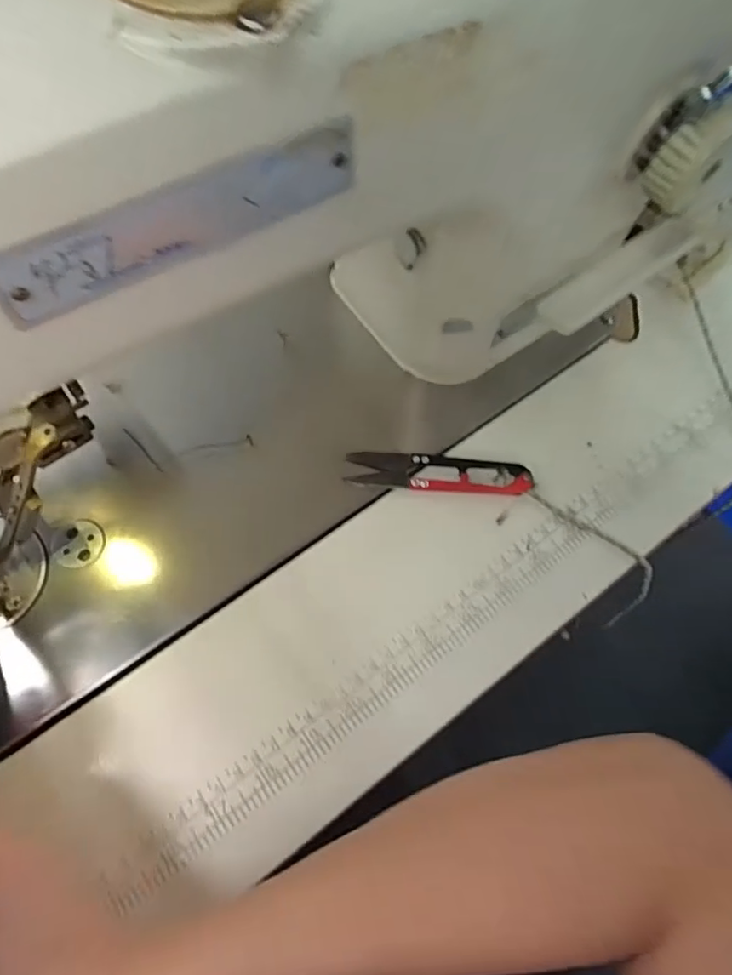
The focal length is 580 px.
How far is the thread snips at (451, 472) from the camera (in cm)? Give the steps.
Endpoints: (345, 476), (534, 488)
Actual size ≈ 11.0 cm
Size in the image = √((534 − 345)² + (488 − 476)²) = 189 px
Depth = focal length × actual size / size in the image = 580 × 11.0 / 189 = 33.8 cm
